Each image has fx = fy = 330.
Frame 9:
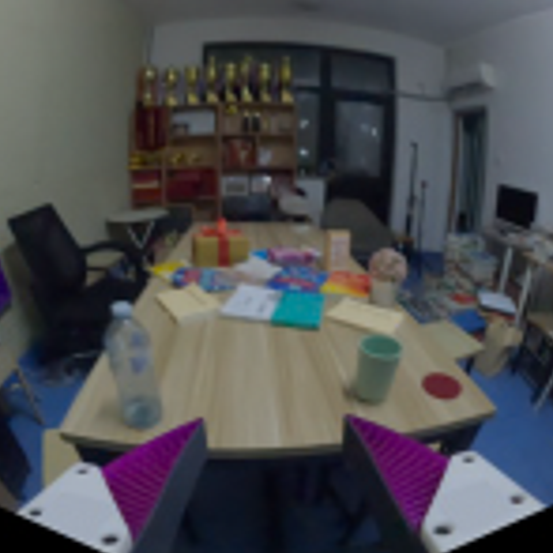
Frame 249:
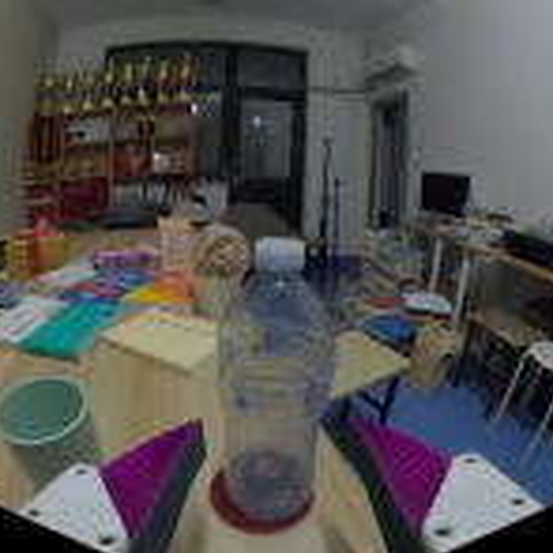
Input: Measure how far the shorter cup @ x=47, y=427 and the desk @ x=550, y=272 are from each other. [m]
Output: 1.83 meters
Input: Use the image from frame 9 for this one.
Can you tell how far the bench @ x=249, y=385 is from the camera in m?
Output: 0.61 meters
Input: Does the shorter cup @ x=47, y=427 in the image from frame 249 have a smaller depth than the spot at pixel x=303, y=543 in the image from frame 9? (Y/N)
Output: Y
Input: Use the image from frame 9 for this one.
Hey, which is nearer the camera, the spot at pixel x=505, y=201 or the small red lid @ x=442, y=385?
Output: the small red lid @ x=442, y=385
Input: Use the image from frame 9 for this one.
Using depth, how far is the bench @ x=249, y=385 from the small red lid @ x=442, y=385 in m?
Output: 0.40 meters
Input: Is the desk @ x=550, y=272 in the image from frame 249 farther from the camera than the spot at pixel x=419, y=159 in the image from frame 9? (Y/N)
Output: N
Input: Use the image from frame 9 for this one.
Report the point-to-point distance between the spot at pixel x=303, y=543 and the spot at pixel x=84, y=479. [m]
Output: 1.17 meters
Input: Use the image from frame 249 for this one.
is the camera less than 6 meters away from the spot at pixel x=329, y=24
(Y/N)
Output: Y
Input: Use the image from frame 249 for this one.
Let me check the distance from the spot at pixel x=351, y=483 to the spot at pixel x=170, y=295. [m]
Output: 0.53 meters
